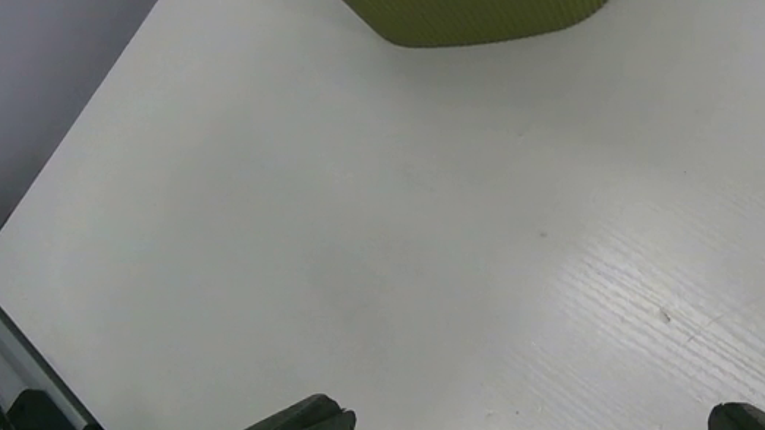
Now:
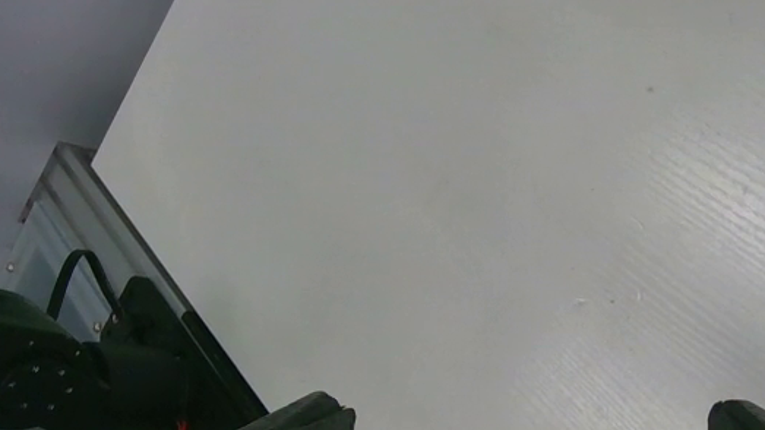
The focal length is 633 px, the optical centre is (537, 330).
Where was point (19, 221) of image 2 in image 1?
out of view
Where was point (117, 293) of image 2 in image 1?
[5, 407]
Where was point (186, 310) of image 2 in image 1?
[87, 423]
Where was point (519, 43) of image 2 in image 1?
[430, 188]
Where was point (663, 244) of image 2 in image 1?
[558, 364]
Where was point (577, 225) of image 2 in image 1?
[484, 347]
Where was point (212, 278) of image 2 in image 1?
[119, 390]
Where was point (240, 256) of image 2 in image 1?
[151, 369]
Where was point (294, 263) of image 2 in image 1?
[211, 377]
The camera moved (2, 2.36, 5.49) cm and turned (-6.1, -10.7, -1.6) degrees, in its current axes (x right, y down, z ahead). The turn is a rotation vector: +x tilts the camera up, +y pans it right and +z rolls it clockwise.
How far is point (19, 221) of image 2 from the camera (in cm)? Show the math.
Same point in image 1: out of view, so can't triangulate
Depth ≈ 59.9 cm
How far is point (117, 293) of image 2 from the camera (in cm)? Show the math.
Same point in image 1: (5, 407)
Lens distortion: too large to triangulate
Depth ≈ 51.4 cm
